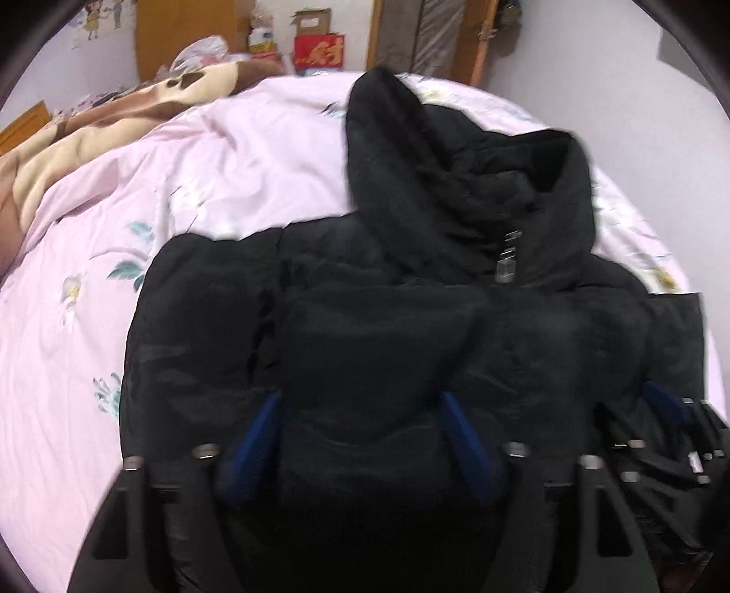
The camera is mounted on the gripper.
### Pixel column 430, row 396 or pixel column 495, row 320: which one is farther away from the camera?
Pixel column 495, row 320

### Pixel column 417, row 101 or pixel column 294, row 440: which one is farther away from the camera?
Pixel column 417, row 101

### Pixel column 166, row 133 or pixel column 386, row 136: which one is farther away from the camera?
Pixel column 166, row 133

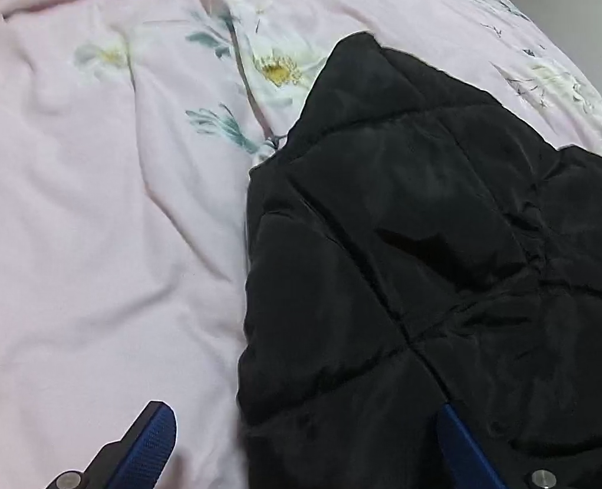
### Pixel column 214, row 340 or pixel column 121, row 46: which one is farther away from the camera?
Pixel column 121, row 46

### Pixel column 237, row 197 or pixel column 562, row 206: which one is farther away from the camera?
Pixel column 237, row 197

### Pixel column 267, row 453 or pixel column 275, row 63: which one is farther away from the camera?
Pixel column 275, row 63

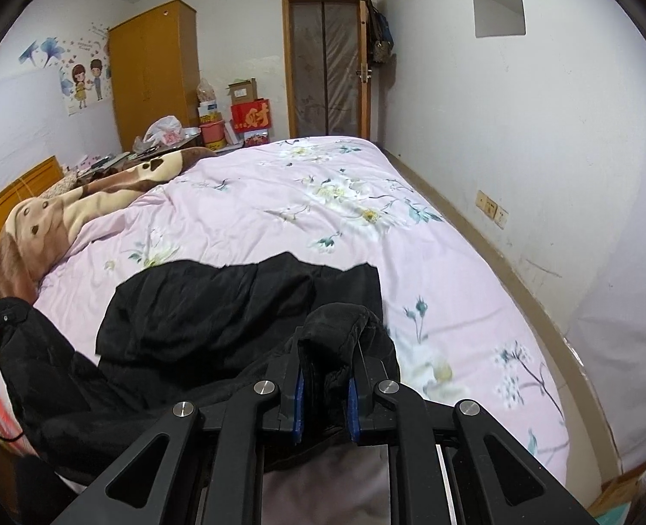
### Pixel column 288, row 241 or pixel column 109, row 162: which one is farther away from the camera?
Pixel column 109, row 162

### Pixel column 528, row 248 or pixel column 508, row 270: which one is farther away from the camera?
Pixel column 508, row 270

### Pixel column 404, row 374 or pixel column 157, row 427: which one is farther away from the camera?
Pixel column 404, row 374

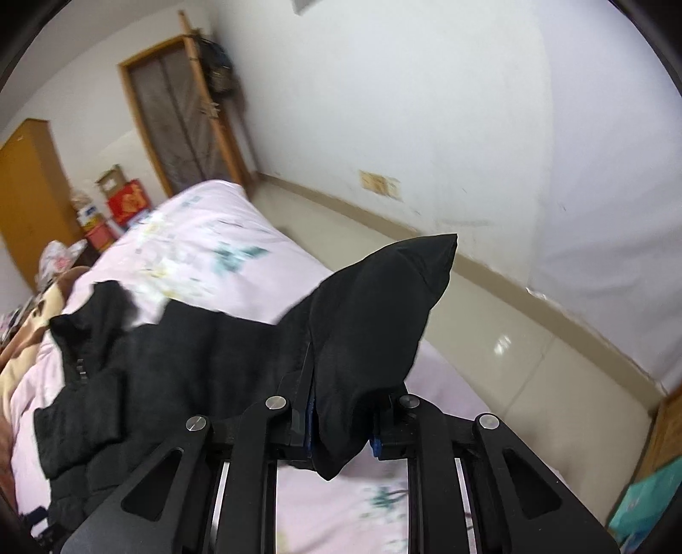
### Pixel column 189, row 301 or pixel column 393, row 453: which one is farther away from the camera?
Pixel column 189, row 301

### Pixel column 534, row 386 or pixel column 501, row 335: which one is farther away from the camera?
Pixel column 501, row 335

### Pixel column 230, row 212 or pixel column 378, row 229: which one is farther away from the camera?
Pixel column 378, row 229

